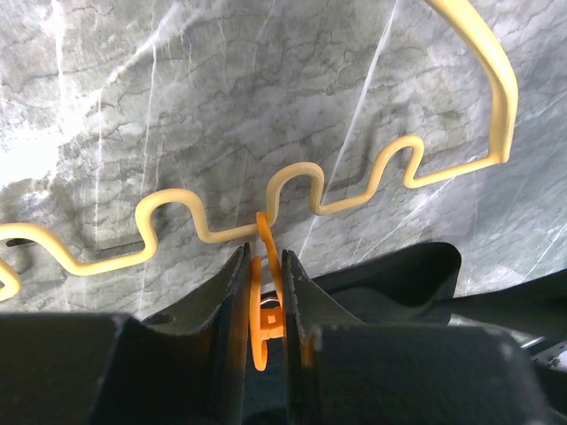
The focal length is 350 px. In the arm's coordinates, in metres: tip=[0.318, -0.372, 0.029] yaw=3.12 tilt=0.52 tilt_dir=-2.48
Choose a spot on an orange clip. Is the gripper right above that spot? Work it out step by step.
Orange clip: pixel (267, 320)
Spot straight below the gripper: (268, 255)
Gap right in the image ≈ -0.004 m
Gap up in the image ≈ -0.031 m
Image right, in the arm's axes = (cos(yaw), sin(yaw)) = (cos(3.12), sin(3.12)) = (-1.000, 0.022)
Image up, in the arm's axes = (-sin(yaw), cos(yaw)) = (-0.022, -1.000)
Move = gap right × image right + gap up × image up = -0.004 × (-1.000, 0.022) + (-0.031) × (-0.022, -1.000) = (0.005, 0.031) m
New position = tip + move = (0.318, -0.372) + (0.005, 0.031) = (0.323, -0.341) m
Length of the move = √(0.005² + 0.031²) = 0.031 m
Lined up (within 0.02 m)? 0.031 ≥ 0.02, so no
